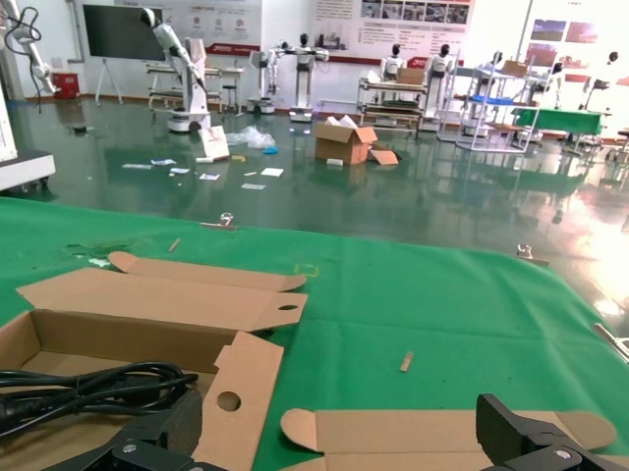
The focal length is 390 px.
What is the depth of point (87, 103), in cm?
629.0
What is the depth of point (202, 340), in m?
0.400
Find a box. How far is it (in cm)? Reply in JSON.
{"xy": [341, 142], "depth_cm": 418.1}
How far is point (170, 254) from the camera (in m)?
0.647
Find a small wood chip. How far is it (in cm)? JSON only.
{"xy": [409, 355], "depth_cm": 46.1}
